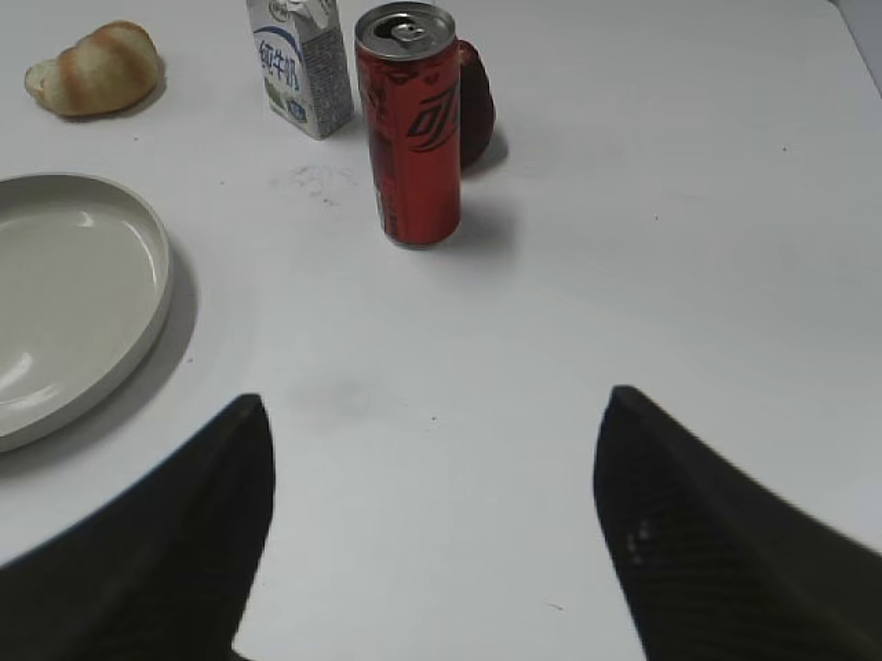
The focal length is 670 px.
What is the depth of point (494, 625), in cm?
30.1
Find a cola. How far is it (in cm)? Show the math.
Pixel: (409, 124)
Edges: (367, 123), (459, 123)
Size in the image = 459 - 367 = 92 px
Real size ~ 5.2 cm
Distance from the camera = focal length * real size / size in the image = 670 * 5.2 / 92 = 37.9 cm
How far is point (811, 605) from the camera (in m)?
0.061
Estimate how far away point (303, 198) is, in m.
0.475
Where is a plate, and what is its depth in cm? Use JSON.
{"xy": [83, 295], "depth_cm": 42.0}
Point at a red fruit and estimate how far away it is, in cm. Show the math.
Pixel: (472, 103)
Edges: (477, 50), (478, 158)
Size in the image = sqrt((478 - 477)**2 + (158 - 50)**2) = 108 px
Real size ~ 7.2 cm
Distance from the camera = focal length * real size / size in the image = 670 * 7.2 / 108 = 44.7 cm
